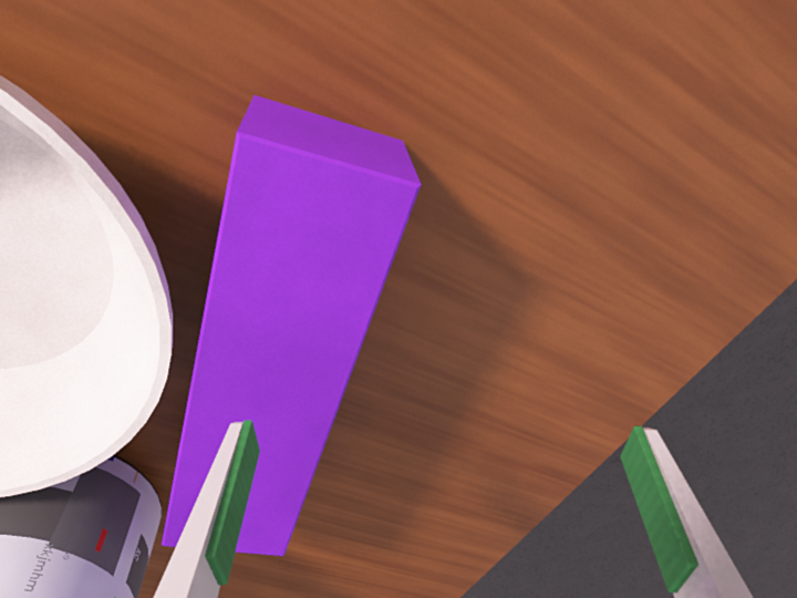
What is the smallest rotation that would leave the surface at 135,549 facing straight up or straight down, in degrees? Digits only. 90
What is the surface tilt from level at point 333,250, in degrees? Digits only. 0
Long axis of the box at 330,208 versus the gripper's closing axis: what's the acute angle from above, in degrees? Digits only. 72
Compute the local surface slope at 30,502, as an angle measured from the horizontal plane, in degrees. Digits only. 90
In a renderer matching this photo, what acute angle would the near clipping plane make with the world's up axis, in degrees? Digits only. 57
